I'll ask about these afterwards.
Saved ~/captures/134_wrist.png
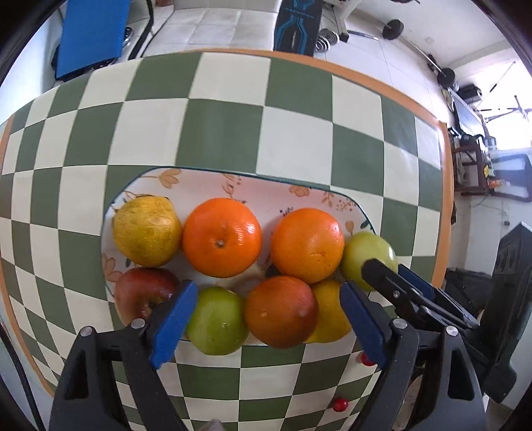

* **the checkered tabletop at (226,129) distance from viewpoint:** 0.180 m
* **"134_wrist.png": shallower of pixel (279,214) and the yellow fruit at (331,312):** the yellow fruit at (331,312)
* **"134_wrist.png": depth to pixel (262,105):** 0.185 m
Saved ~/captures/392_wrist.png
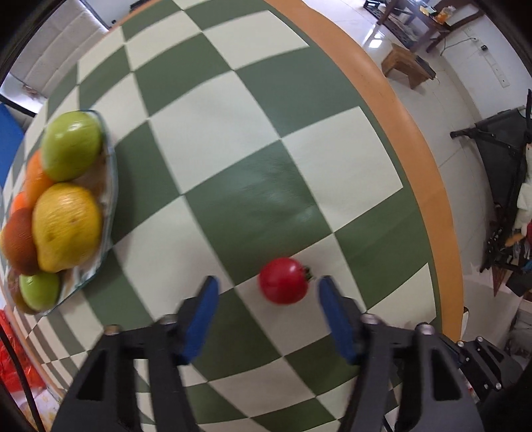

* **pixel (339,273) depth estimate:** 0.140 m
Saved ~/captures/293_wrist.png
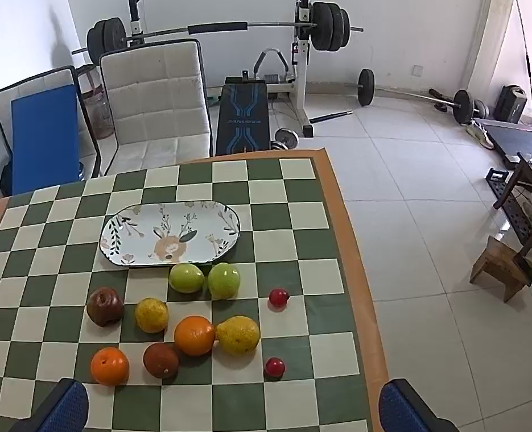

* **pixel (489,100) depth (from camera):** 2.582 m
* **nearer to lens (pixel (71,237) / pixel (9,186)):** pixel (71,237)
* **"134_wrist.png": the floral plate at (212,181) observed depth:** 0.161 m
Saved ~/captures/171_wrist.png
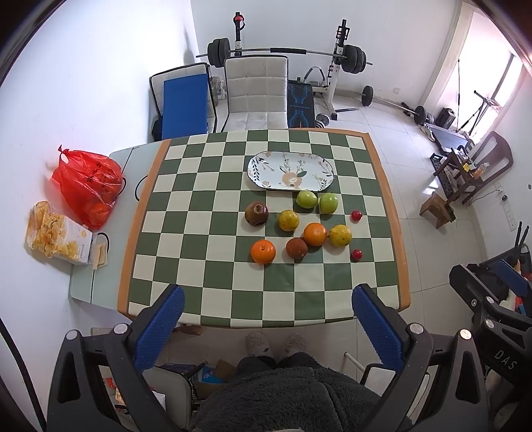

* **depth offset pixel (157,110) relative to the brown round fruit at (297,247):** 0.612 m
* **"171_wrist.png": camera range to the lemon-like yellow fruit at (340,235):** 0.505 m
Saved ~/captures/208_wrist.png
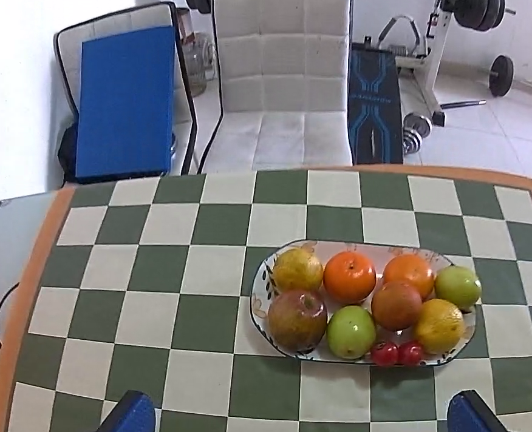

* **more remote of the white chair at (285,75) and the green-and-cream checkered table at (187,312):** the white chair
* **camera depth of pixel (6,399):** 0.382 m
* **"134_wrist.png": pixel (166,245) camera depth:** 0.129 m
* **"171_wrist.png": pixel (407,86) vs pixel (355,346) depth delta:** 0.763 m
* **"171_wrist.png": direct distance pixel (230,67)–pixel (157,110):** 0.584 m
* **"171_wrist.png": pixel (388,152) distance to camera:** 1.694 m
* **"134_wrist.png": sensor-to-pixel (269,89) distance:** 0.185 m
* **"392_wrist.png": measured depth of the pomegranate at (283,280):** 0.117 m
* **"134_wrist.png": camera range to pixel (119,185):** 0.162 m
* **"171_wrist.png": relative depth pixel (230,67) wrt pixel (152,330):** 0.883 m
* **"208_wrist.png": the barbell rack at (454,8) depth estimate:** 1.493 m
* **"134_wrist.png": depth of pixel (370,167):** 0.216 m
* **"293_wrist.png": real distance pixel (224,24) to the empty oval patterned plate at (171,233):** 1.627 m
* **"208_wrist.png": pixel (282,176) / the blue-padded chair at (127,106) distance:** 0.639 m
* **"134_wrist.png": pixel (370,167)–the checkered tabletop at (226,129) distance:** 0.169 m
